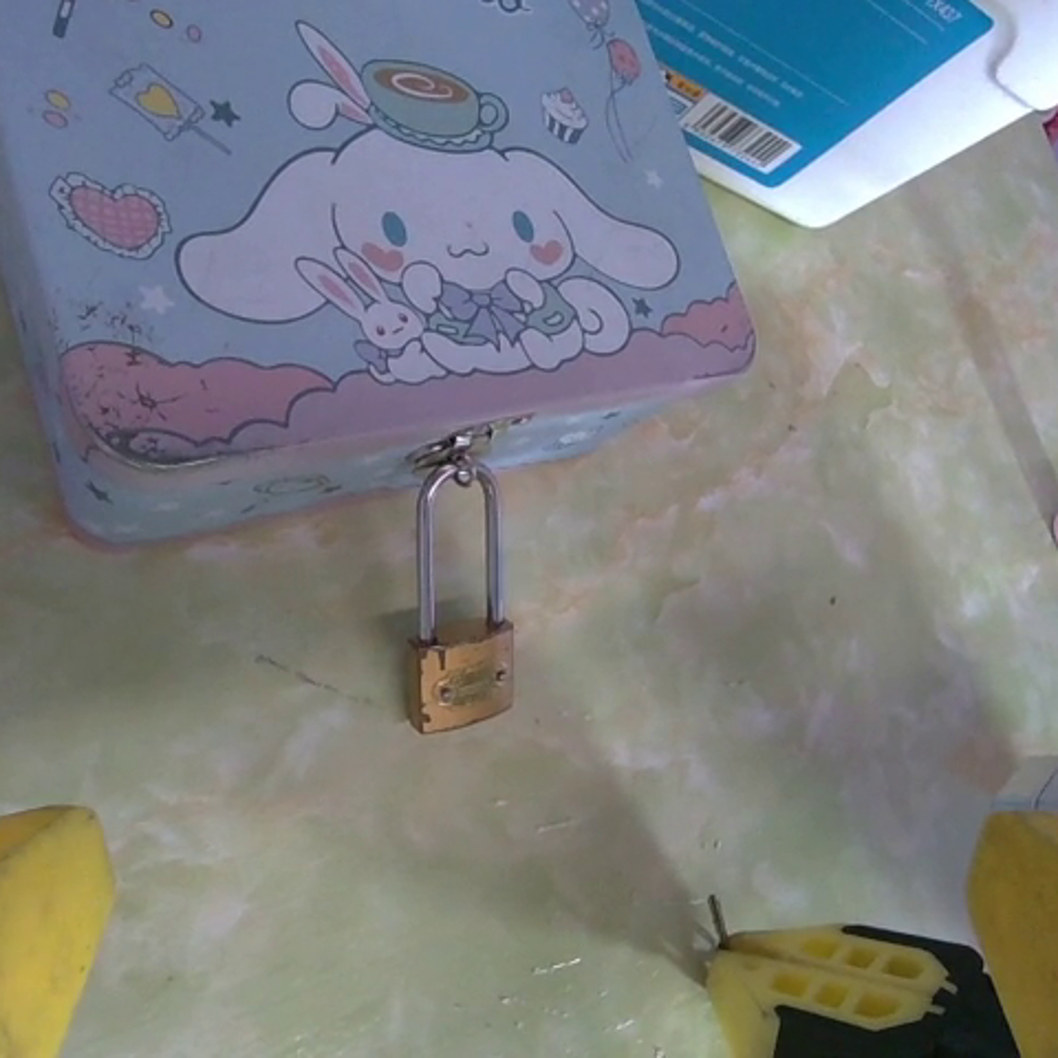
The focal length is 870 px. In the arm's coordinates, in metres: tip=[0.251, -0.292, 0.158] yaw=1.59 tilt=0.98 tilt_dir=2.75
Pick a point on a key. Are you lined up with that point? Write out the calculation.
Key: pixel (717, 918)
Spot straight below the gripper: (234, 821)
Offset right in the picture ≈ 0.154 m
Offset up in the picture ≈ -0.025 m
Picture right, in the arm's axes = (cos(yaw), sin(yaw)) = (cos(1.59), sin(1.59)) = (-0.019, 1.000)
Picture up, in the arm's axes = (-sin(yaw), cos(yaw)) = (-1.000, -0.019)
Move = offset right × picture right + offset up × picture up = 0.154 × (-0.019, 1.000) + (-0.025) × (-1.000, -0.019) = (0.022, 0.154) m
Goal = tip + move = (0.251, -0.292) + (0.022, 0.154) = (0.273, -0.138) m
Distance to move = √(0.022² + 0.154²) = 0.156 m
Lined up (within 0.02 m)? 0.156 ≥ 0.02, so no
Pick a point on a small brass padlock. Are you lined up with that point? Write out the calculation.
Small brass padlock: pixel (457, 671)
Spot straight below the gripper: (234, 821)
Offset right in the picture ≈ 0.049 m
Offset up in the picture ≈ 0.039 m
Picture right, in the arm's axes = (cos(yaw), sin(yaw)) = (cos(1.59), sin(1.59)) = (-0.019, 1.000)
Picture up, in the arm's axes = (-sin(yaw), cos(yaw)) = (-1.000, -0.019)
Move = offset right × picture right + offset up × picture up = 0.049 × (-0.019, 1.000) + 0.039 × (-1.000, -0.019) = (-0.040, 0.048) m
Goal = tip + move = (0.251, -0.292) + (-0.040, 0.048) = (0.211, -0.244) m
Distance to move = √((-0.040)² + 0.048²) = 0.062 m
Lined up (within 0.02 m)? 0.062 ≥ 0.02, so no
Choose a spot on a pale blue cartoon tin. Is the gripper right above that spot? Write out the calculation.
Pale blue cartoon tin: pixel (371, 245)
Spot straight below the gripper: (234, 821)
Offset right in the picture ≈ -0.005 m, after correcting for the viewing angle (in raw pixels, the point is right of the landing spot)
Offset up in the picture ≈ 0.116 m
Picture right, in the arm's axes = (cos(yaw), sin(yaw)) = (cos(1.59), sin(1.59)) = (-0.019, 1.000)
Picture up, in the arm's axes = (-sin(yaw), cos(yaw)) = (-1.000, -0.019)
Move = offset right × picture right + offset up × picture up = -0.005 × (-0.019, 1.000) + 0.116 × (-1.000, -0.019) = (-0.116, -0.007) m
Goal = tip + move = (0.251, -0.292) + (-0.116, -0.007) = (0.135, -0.299) m
Distance to move = √((-0.116)² + (-0.007)²) = 0.116 m
Lined up (within 0.02 m)? 0.116 ≥ 0.02, so no
